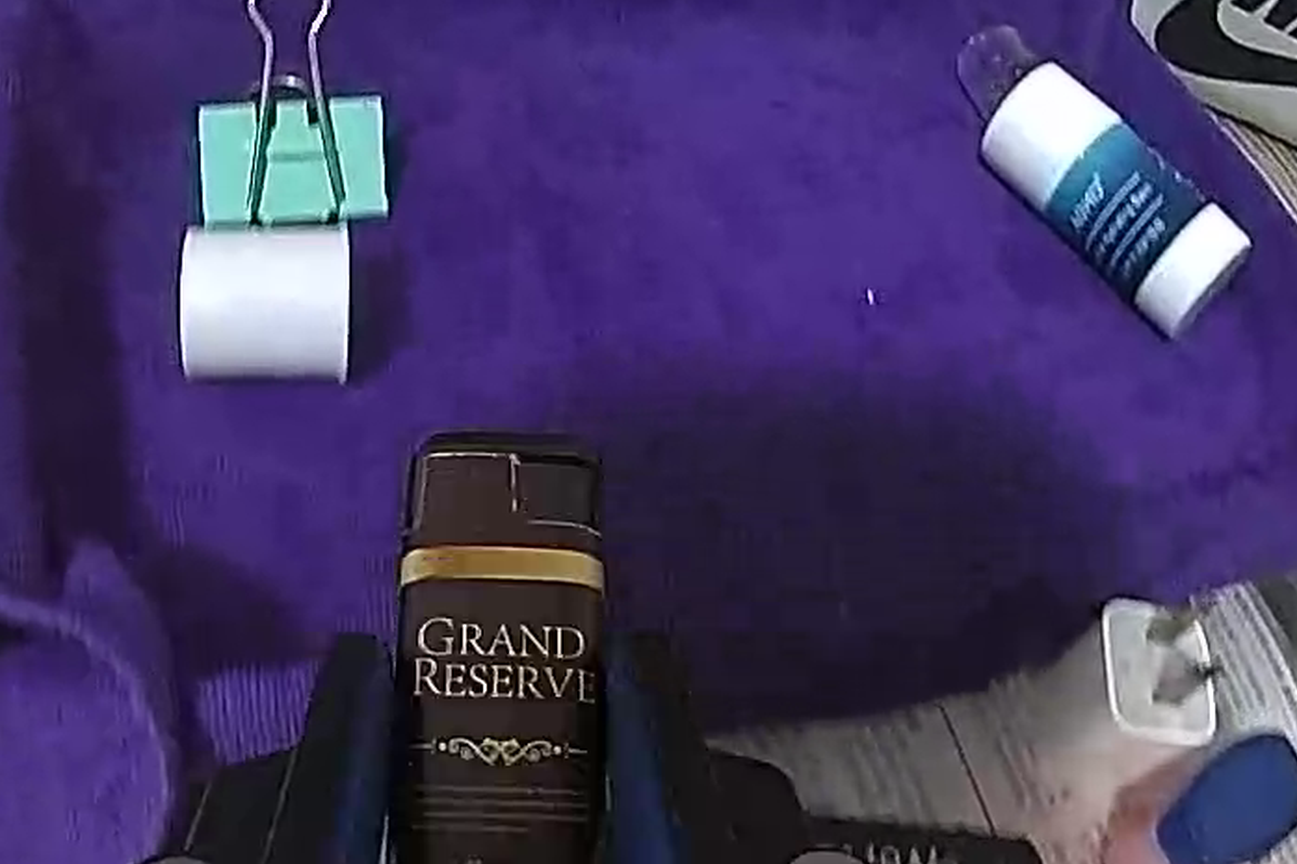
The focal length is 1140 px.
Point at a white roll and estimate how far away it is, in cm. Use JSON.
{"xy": [259, 288], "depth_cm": 20.3}
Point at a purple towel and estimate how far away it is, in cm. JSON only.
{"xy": [694, 222], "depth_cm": 26.8}
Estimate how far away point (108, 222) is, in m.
0.238
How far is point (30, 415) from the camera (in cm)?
18.1
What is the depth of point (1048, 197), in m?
0.278
